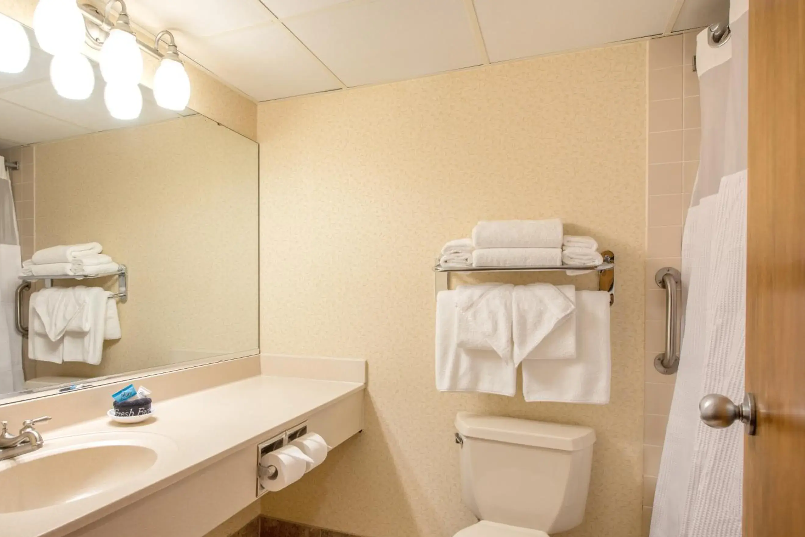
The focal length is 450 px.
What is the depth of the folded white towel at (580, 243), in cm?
150.8
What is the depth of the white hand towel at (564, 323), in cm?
151.1
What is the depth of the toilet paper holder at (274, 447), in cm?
130.0
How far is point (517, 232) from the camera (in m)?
1.531
